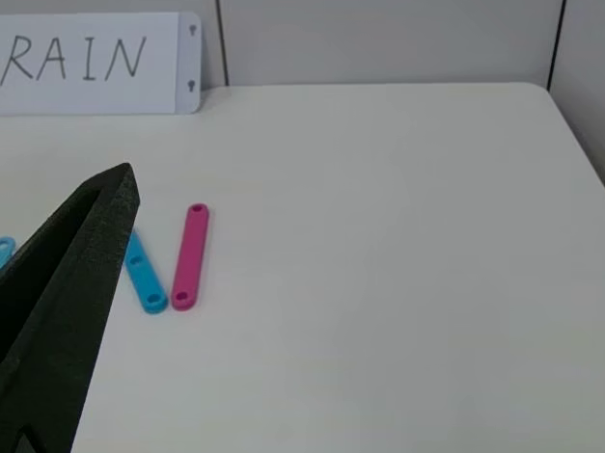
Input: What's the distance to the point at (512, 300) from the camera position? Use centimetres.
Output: ~45.7cm
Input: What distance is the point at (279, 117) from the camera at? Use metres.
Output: ~0.705m
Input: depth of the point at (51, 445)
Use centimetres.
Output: ~9.0cm
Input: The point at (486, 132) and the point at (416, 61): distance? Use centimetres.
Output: ~14.3cm
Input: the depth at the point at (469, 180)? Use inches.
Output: ~23.0in
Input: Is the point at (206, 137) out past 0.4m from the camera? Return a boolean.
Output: true
